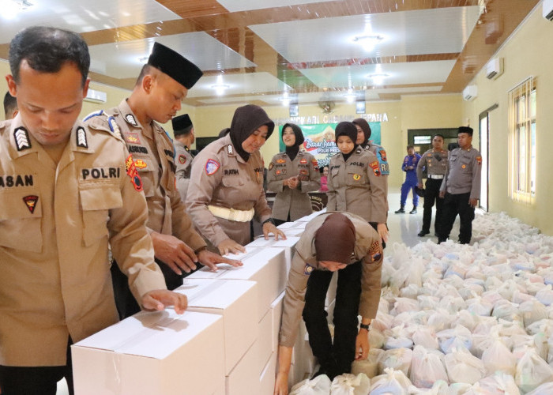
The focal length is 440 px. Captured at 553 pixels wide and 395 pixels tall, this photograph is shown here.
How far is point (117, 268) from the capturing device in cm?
134

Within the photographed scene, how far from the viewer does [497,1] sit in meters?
4.54

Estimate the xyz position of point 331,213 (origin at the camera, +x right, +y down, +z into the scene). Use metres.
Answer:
(0.24, 0.07, 1.95)

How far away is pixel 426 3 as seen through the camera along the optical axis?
4641 millimetres

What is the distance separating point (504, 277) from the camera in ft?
10.3

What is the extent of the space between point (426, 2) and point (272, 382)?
4316 millimetres

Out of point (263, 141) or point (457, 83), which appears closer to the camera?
point (263, 141)

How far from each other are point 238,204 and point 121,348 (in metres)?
1.27

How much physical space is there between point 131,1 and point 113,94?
556 centimetres

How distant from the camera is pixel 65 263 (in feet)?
3.05

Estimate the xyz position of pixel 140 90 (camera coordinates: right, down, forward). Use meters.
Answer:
(-0.45, -0.36, 1.46)

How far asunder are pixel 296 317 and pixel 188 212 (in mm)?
657

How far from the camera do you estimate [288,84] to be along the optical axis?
31.0ft

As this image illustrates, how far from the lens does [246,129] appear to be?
6.77 feet

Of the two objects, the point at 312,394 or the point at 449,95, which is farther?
the point at 449,95

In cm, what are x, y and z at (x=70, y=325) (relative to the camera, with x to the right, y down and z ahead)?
(-45, 28, 96)

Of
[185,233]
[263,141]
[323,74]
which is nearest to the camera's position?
[185,233]

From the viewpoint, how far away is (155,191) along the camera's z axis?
4.73 ft

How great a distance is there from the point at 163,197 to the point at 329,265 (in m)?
0.67

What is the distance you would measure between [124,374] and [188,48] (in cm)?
607

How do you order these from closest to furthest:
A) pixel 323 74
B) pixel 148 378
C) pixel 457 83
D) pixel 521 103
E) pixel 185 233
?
pixel 148 378, pixel 185 233, pixel 521 103, pixel 323 74, pixel 457 83

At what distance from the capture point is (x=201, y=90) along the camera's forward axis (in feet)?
33.6

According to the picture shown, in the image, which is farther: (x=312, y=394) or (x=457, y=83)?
(x=457, y=83)
